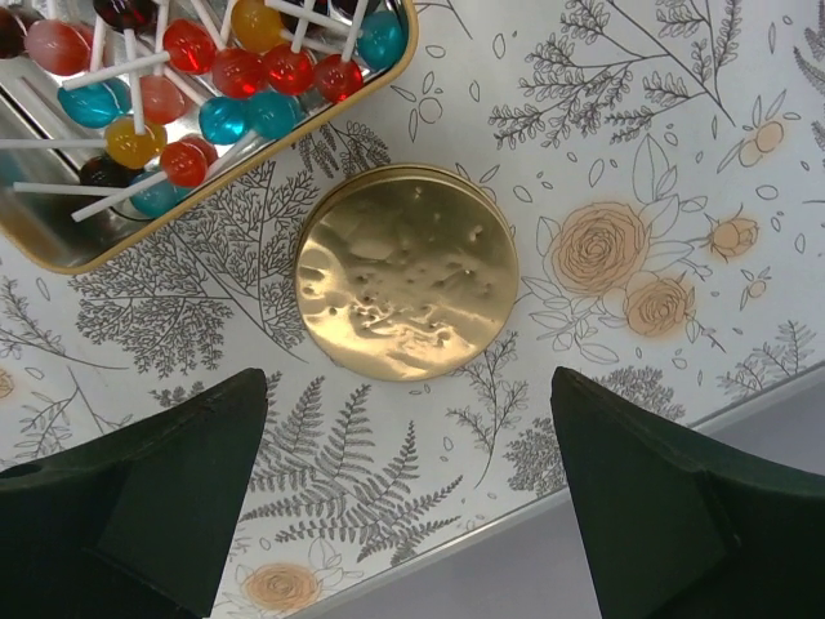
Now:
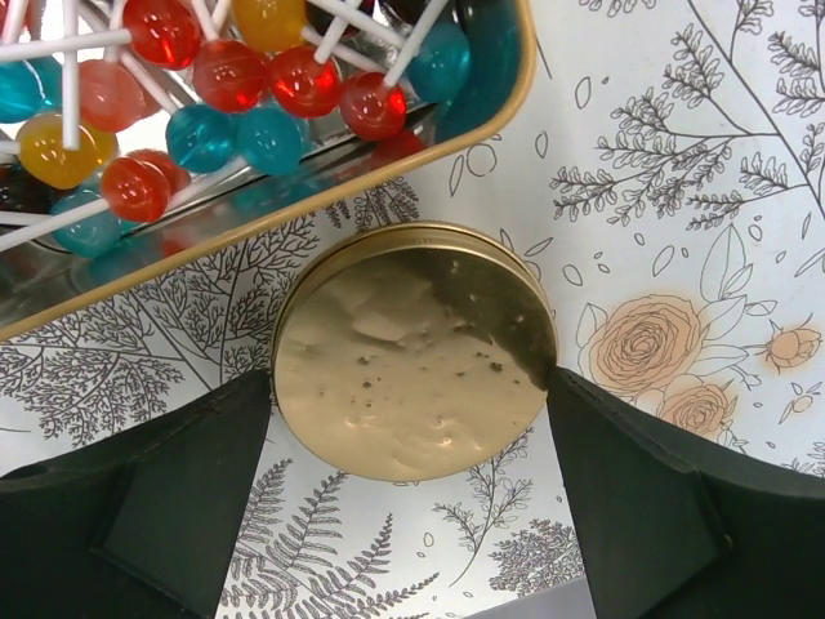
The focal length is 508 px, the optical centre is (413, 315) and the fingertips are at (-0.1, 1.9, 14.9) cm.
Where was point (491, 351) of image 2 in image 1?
[462, 260]
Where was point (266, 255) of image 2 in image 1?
[281, 207]
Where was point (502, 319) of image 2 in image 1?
[465, 232]
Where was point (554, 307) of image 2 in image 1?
[513, 223]
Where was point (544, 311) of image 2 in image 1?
[499, 224]
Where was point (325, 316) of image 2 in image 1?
[326, 245]
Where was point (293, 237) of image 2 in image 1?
[299, 190]
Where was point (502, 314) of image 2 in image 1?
[463, 227]
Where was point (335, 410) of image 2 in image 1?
[348, 324]
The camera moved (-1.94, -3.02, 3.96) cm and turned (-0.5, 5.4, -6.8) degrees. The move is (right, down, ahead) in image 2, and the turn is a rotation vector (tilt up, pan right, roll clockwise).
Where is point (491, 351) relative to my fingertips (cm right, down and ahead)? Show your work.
In image 1: (462, 260)
Lens distortion: small
With the camera's turn undone = (462, 260) rotated by (0.5, -5.4, 6.8) degrees = (420, 259)
Shift in y = 259 - 351 = -92 px
Pixels from centre = 259 - 315 = -56 px
Depth = (focal length * move down - pixels from centre * move ahead) / shift = (508 * (-3.02) - (-56) * 3.96) / (-92) = (-1534.16 - (-221.76)) / (-92) = -1312.4 / (-92) = 14.3 cm
Right of the camera = (x - centre x) * depth / focal length = (491 - 413) * 14.3 / 508 = 2.2 cm
Down from the camera = (y - centre y) * depth / focal length = (351 - 315) * 14.3 / 508 = 1.0 cm
From the fingertips = (right, down, depth) - fingertips = (2.2, 1.0, 14.3) - (-0.1, 1.9, 14.9) = (2.3, -0.9, -0.6) cm
Is that point where the fingertips would close? maybe
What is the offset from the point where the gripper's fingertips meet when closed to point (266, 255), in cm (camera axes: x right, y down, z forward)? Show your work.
In image 1: (281, 207)
Lens distortion: small
With the camera's turn undone = (281, 207) rotated by (0.5, -5.4, 6.8) degrees = (243, 181)
Shift in y = 181 - 255 = -74 px
Pixels from centre = 181 - 315 = -134 px
Depth = (focal length * move down - pixels from centre * move ahead) / shift = (508 * (-3.02) - (-134) * 3.96) / (-74) = (-1534.16 - (-530.64)) / (-74) = -1003.52 / (-74) = 13.6 cm
Right of the camera = (x - centre x) * depth / focal length = (266 - 413) * 13.6 / 508 = -3.9 cm
Down from the camera = (y - centre y) * depth / focal length = (255 - 315) * 13.6 / 508 = -1.6 cm
From the fingertips = (right, down, depth) - fingertips = (-3.9, -1.6, 13.6) - (-0.1, 1.9, 14.9) = (-3.8, -3.5, -1.3) cm
Is that point where the fingertips would close? no
